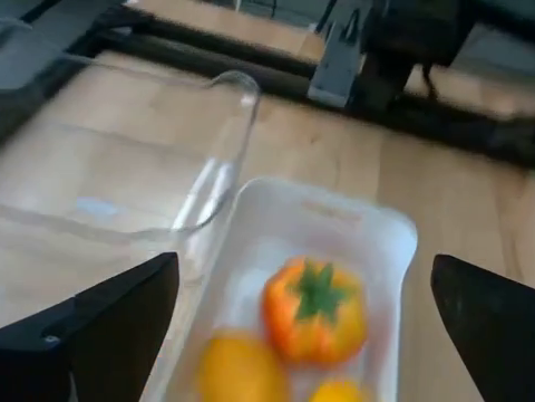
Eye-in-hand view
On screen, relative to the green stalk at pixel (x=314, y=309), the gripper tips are higher.
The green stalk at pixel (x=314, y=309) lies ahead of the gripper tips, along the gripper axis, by 10.9 centimeters.
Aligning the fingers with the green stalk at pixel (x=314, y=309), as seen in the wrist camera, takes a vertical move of 9.5 centimeters down.
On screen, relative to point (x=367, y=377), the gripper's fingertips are higher.
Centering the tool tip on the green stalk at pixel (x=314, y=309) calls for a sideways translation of 1.5 centimeters right.
